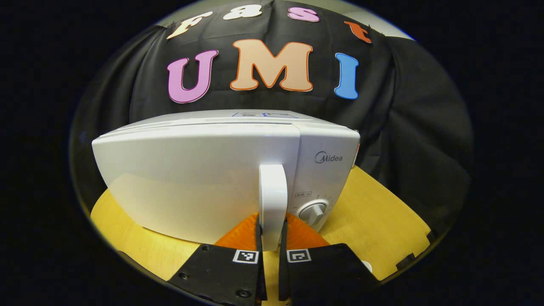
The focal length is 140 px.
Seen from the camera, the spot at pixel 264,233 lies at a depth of 11 cm.
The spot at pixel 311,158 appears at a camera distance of 12 cm.
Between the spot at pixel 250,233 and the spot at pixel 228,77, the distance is 59 cm.
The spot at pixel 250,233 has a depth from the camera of 9 cm.
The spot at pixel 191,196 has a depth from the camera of 12 cm.
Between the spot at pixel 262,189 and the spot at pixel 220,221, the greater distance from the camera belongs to the spot at pixel 220,221.
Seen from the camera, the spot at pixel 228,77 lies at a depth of 45 cm.
